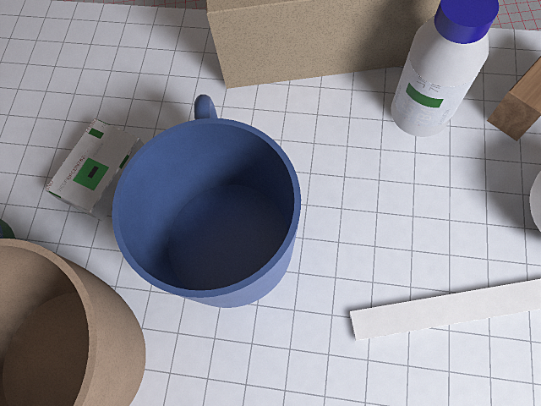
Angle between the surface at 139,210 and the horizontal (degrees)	86°
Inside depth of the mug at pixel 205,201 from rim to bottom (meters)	0.077 metres
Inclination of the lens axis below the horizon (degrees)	69°
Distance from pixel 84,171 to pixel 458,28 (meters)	0.252 metres
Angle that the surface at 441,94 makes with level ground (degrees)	90°
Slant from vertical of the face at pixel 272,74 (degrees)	0°
